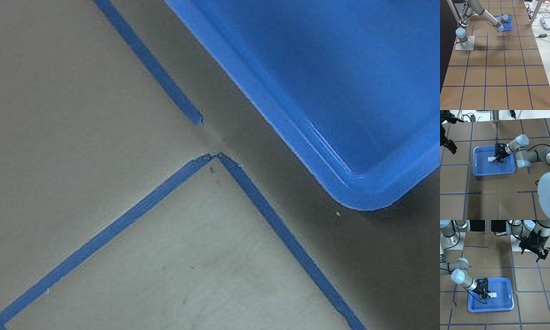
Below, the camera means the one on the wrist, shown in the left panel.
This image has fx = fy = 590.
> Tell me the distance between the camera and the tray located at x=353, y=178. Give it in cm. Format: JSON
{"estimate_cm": 46.2}
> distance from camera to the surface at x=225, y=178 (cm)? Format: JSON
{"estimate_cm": 47.8}
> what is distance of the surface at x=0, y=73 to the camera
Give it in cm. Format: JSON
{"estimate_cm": 48.1}
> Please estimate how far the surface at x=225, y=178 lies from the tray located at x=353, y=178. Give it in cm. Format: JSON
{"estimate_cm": 10.2}
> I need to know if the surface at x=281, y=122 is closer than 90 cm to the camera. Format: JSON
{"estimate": true}
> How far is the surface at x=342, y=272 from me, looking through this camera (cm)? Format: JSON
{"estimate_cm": 47.9}
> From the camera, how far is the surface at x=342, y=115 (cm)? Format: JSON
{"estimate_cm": 46.6}
